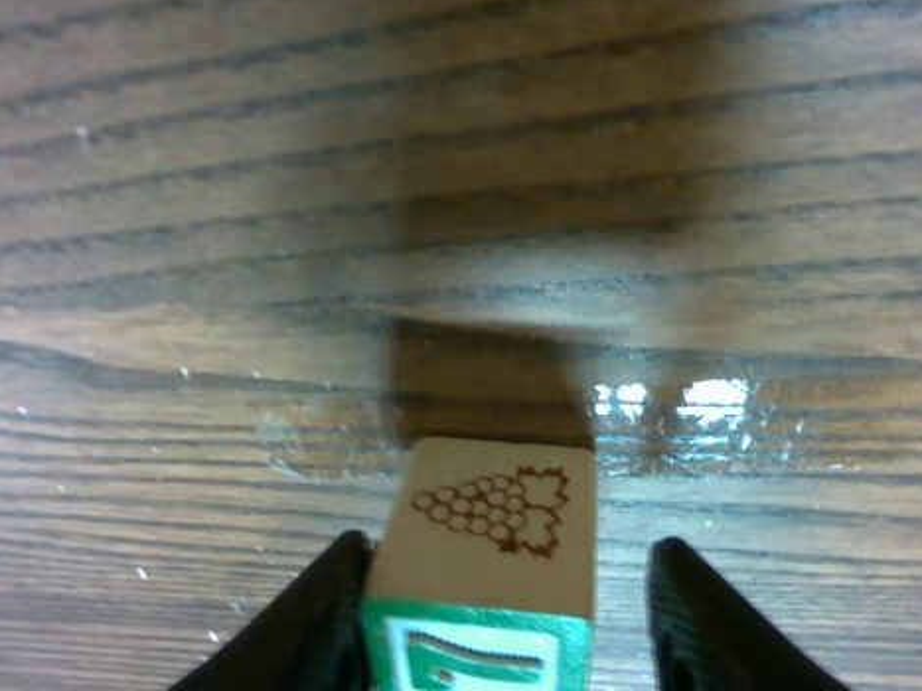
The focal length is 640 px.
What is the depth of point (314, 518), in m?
0.119
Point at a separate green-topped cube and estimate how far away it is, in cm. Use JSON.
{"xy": [484, 563], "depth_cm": 8.4}
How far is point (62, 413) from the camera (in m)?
0.111
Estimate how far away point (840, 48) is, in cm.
7.1
